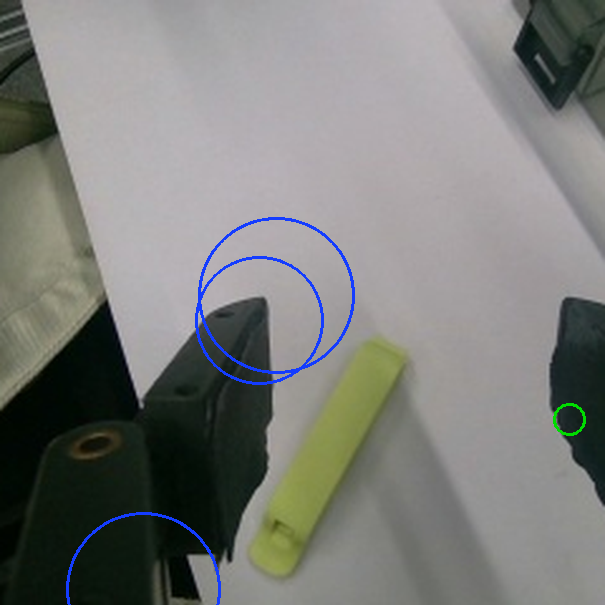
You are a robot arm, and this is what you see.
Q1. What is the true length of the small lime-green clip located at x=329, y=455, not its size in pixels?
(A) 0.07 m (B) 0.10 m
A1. A

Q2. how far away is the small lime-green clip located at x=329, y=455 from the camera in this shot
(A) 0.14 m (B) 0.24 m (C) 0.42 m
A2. A

